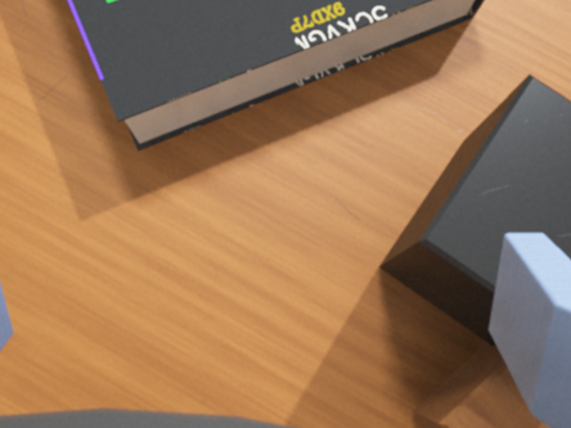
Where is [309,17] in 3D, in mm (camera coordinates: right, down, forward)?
(8, -62, 183)

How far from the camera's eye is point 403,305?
0.634 feet

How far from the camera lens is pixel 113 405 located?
0.602 ft

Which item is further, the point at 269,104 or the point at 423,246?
the point at 269,104

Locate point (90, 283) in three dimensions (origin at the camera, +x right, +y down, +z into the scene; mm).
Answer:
(-64, 23, 192)

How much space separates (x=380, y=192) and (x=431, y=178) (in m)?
0.019

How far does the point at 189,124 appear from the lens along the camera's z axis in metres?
0.203

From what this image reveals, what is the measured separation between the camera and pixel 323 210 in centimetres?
19.9

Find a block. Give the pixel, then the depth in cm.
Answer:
[518, 192], 14.5 cm

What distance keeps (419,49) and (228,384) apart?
0.137m

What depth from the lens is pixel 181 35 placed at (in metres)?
0.181

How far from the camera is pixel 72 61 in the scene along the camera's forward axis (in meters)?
0.208

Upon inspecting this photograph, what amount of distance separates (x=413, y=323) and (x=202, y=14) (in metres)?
0.121

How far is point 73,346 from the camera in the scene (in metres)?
0.187

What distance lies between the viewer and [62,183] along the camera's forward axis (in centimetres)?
19.8

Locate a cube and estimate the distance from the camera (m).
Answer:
(491,422), 0.155 m

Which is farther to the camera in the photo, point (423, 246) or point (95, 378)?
point (95, 378)

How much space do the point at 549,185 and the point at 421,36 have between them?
91 mm
